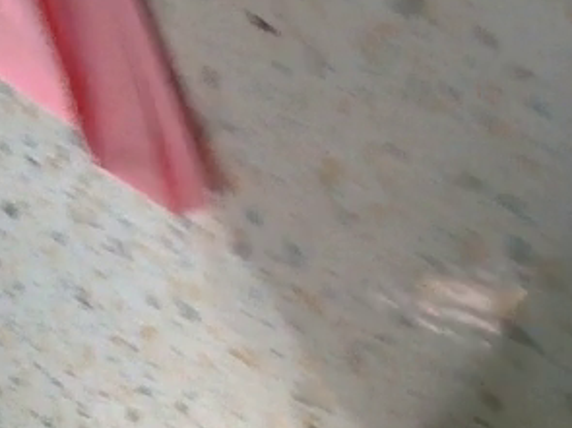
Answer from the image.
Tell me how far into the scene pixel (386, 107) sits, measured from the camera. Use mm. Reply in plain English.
Maybe 82 millimeters.
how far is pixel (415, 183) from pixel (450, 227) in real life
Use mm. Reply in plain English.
My estimate is 6 millimeters.
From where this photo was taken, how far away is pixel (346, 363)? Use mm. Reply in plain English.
Maybe 97 millimeters.
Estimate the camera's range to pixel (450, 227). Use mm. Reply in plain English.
81 millimeters or so.
